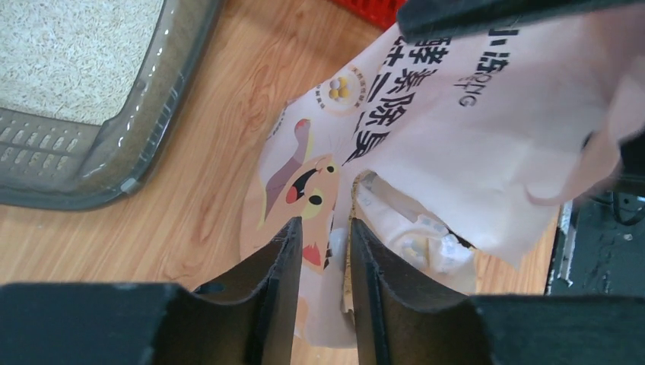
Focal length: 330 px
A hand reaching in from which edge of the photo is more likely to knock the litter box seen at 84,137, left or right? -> left
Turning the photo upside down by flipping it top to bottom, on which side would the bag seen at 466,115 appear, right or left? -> right
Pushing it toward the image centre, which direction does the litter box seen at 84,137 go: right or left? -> right
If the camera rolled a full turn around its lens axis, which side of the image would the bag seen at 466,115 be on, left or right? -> right
